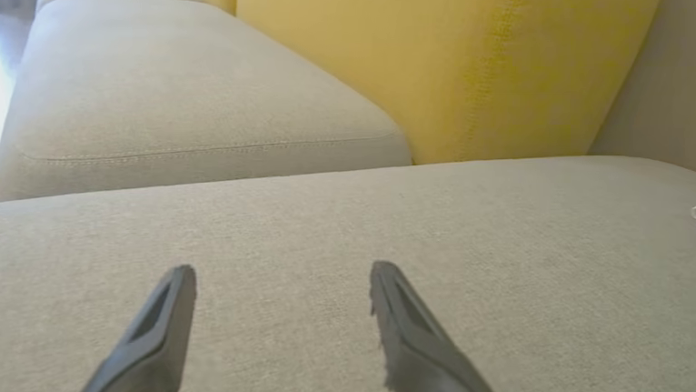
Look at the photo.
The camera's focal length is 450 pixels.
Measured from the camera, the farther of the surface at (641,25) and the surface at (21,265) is the surface at (641,25).
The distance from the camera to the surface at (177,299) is 85 mm.
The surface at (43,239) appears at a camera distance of 260 mm.
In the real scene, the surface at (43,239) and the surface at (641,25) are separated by 806 mm, point to point.
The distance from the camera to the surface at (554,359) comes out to 242 mm.
